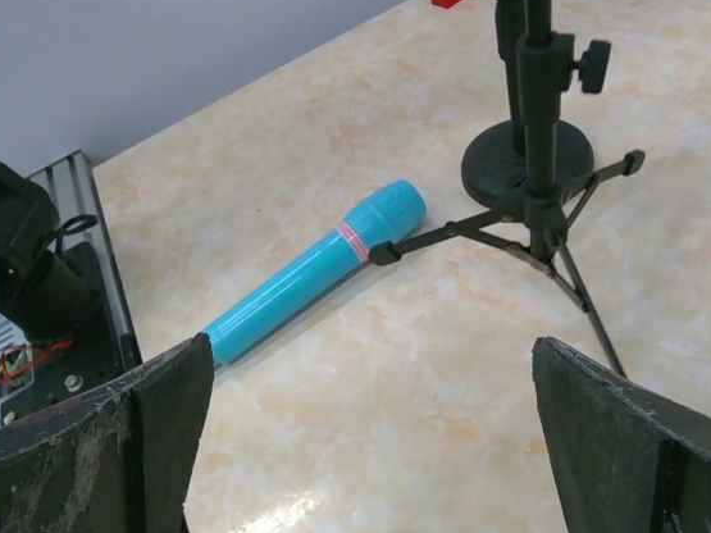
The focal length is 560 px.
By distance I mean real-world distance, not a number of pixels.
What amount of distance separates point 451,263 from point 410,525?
195 mm

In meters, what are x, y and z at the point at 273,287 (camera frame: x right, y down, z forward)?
(-0.061, 0.016, 0.425)

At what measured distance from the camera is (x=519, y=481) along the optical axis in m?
0.310

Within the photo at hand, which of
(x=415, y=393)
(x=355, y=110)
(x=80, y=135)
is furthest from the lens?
(x=80, y=135)

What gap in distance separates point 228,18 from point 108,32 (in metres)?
0.144

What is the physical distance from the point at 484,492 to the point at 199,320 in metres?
0.273

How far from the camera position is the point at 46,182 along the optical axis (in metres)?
0.703

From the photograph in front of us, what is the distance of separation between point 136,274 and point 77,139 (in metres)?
0.289

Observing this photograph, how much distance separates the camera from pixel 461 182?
48.4cm

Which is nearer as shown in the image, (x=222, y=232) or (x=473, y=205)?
(x=473, y=205)

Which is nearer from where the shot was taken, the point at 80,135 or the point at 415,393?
the point at 415,393

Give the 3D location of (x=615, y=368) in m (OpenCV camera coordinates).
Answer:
(0.162, 0.063, 0.334)

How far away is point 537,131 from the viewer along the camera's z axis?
10.22 inches

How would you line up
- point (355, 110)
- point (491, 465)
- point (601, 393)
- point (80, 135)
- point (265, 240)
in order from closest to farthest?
1. point (601, 393)
2. point (491, 465)
3. point (265, 240)
4. point (355, 110)
5. point (80, 135)

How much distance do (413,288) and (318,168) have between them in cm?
19.7

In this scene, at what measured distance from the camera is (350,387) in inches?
15.15

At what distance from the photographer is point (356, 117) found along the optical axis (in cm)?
60.1

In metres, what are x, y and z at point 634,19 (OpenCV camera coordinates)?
(0.296, -0.261, 0.568)

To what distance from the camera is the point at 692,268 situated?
0.362m

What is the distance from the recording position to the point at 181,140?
2.227 feet

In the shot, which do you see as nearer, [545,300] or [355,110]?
[545,300]

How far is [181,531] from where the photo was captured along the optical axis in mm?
355

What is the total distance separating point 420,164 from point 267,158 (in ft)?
0.581
